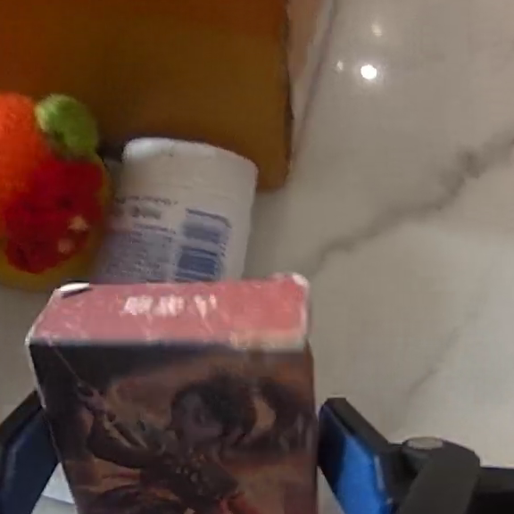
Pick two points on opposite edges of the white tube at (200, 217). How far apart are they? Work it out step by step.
Real span: about 4.1 cm
Edge pixels: (114, 207), (251, 224)
Span in pixels = sqrt((251 - 114)^2 + (224 - 207)^2) = 138 px
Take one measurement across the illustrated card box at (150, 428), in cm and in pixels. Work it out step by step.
Real span: about 4.7 cm
Edge pixels: (51, 433), (317, 422)
Span in pixels = sqrt((317 - 51)^2 + (433 - 422)^2) = 266 px
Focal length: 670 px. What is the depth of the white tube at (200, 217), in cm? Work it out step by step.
Distance from the camera = focal length * real span / span in pixels = 670 * 4.1 / 138 = 19.9 cm
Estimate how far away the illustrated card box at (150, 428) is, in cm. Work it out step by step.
Distance from the camera = focal length * real span / span in pixels = 670 * 4.7 / 266 = 11.8 cm
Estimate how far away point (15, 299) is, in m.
0.217
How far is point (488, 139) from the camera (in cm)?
22.3
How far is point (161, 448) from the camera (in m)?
0.114
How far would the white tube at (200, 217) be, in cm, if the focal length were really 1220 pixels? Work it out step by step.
Distance from the camera = focal length * real span / span in pixels = 1220 * 4.1 / 138 = 36.2 cm
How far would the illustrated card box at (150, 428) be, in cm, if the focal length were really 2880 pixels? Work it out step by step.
Distance from the camera = focal length * real span / span in pixels = 2880 * 4.7 / 266 = 50.9 cm
